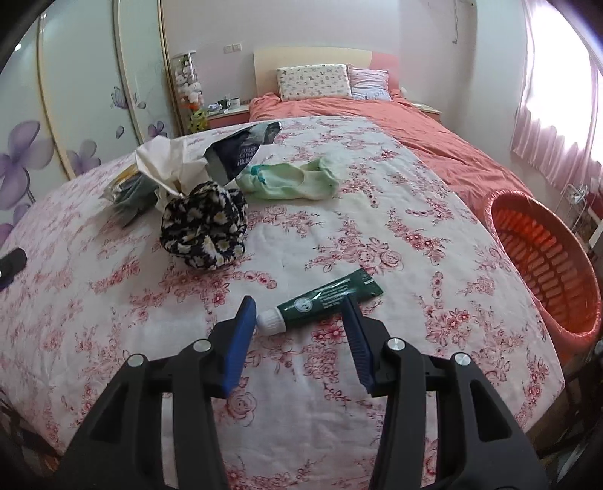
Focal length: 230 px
**Question:** Out of the pale green sock located at (294, 181) and the white screw cap located at (271, 322), which is closer in?
**Answer:** white screw cap

**Question:** Could you estimate how much farther pixel (461, 113) is from the camera than pixel (274, 100)? Give it in cm. Leave out the unit.
**Answer:** 41.5

**Question:** Going by depth from the camera, is pixel (443, 116) the nearer one relative to pixel (303, 377)? Return a boolean.
**Answer:** false

**Question:** Quick one: depth of pixel (325, 405)? Give it in cm. Leave out the unit.
**Answer:** 9.9

**Question:** Who's farther from the camera here, pixel (462, 177) or pixel (110, 231)?
**Answer:** pixel (462, 177)

